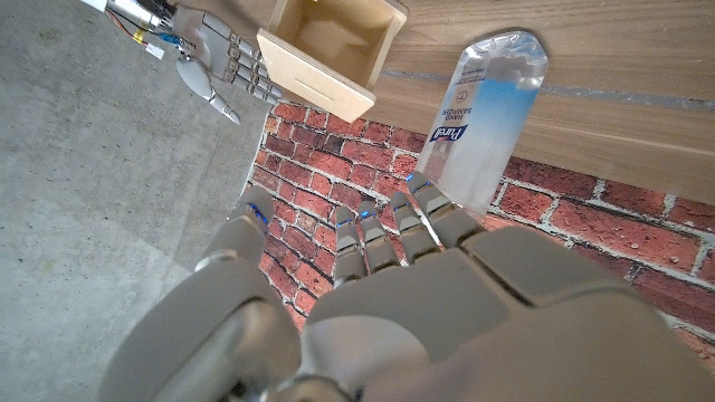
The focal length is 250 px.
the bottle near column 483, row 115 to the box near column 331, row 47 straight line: 0.268 meters
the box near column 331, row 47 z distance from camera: 0.406 meters
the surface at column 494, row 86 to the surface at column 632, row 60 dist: 0.122 meters
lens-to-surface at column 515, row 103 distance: 0.266 meters
